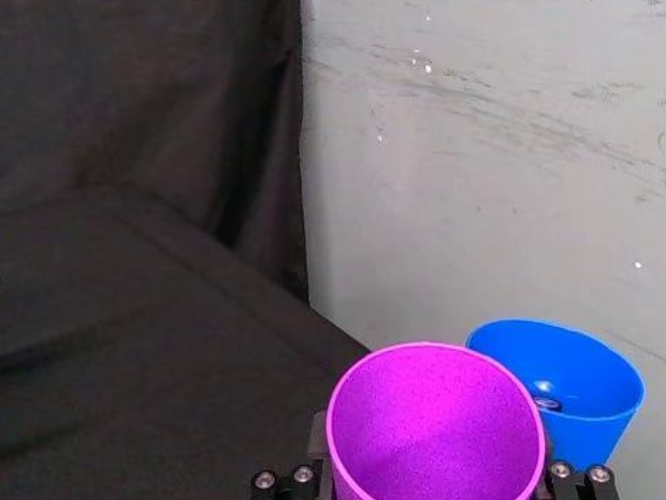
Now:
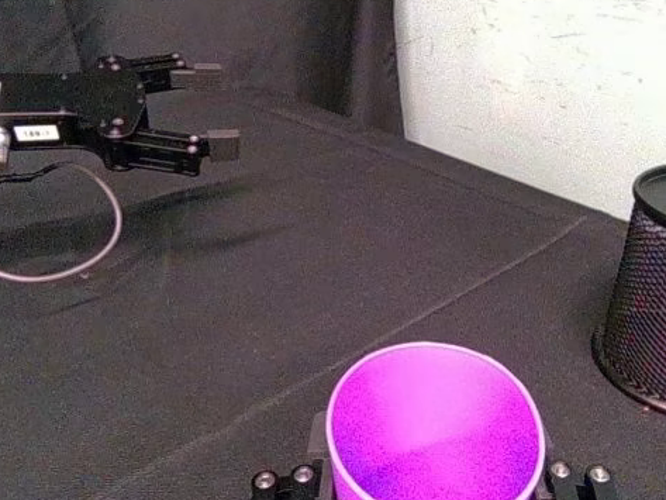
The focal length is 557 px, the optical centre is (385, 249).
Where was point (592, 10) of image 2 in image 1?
[469, 134]
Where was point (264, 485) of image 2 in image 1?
on the gripper
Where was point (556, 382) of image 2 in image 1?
out of view
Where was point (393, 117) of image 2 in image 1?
[286, 205]
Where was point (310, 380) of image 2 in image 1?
out of view
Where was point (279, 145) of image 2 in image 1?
[121, 282]
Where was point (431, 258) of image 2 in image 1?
[231, 480]
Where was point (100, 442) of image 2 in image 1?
out of view
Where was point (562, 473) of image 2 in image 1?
on the gripper
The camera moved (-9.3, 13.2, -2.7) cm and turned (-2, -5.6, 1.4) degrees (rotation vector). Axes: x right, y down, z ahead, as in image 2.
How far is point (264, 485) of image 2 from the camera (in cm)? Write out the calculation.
In image 1: it moves with the camera, so can't triangulate
Estimated depth ≈ 14.0 cm
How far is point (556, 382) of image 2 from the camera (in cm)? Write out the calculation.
In image 1: out of view, so can't triangulate
Estimated depth ≈ 28.6 cm
